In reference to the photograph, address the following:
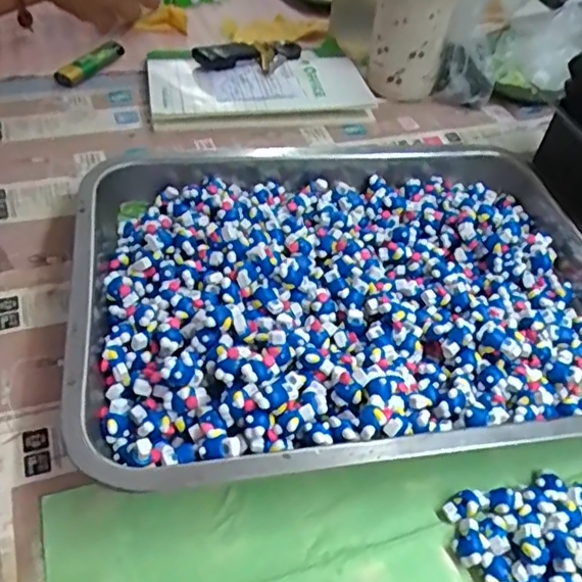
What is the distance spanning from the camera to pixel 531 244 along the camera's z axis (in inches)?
16.55

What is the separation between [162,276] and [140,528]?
0.469 ft

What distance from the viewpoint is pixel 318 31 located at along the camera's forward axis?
2.232 feet

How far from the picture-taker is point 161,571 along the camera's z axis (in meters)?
0.282

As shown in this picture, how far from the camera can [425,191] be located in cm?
46.3

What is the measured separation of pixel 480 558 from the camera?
0.291 metres

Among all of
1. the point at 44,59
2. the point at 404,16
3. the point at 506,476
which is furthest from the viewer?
the point at 44,59

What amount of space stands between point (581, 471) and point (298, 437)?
0.166 metres

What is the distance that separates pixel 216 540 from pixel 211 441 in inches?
1.97

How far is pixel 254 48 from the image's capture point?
0.563 metres

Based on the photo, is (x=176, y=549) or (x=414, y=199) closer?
(x=176, y=549)

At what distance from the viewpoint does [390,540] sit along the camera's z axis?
11.94 inches

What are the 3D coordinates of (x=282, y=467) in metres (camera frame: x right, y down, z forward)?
(-0.004, 0.081, 0.278)

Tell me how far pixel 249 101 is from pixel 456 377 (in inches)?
12.03

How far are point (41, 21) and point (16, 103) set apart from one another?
0.510 feet

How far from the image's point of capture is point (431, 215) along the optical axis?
0.443 meters

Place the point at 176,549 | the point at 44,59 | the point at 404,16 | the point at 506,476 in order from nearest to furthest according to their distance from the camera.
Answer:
the point at 176,549 → the point at 506,476 → the point at 404,16 → the point at 44,59

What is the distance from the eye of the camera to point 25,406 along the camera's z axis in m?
0.341

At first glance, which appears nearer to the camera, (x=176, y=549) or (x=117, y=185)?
(x=176, y=549)

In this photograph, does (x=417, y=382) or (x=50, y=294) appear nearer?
(x=417, y=382)

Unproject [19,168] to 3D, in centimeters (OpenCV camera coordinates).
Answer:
(-21.0, -9.5, 46.7)

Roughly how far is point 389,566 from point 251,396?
0.350ft

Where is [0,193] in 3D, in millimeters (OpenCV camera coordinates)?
(-212, -71, 438)
